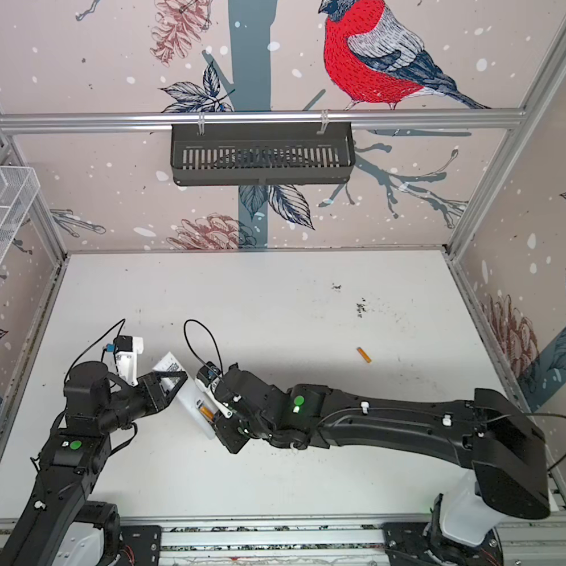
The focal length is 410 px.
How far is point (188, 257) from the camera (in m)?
1.287
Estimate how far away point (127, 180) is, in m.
1.121
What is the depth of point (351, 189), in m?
1.146
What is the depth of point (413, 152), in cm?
105.1
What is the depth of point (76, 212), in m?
1.205
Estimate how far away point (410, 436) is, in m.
0.483
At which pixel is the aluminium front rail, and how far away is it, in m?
(254, 546), 0.759 m
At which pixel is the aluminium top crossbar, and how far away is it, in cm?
(318, 121), 94.2 cm
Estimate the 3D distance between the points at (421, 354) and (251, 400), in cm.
60.6
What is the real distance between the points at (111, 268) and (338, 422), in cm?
89.4
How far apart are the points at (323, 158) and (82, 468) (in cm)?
79.5
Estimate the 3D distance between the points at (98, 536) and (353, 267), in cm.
91.9
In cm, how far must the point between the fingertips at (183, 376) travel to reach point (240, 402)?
23.0
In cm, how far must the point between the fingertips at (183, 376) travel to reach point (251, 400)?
23.6
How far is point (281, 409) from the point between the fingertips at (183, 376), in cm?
24.5
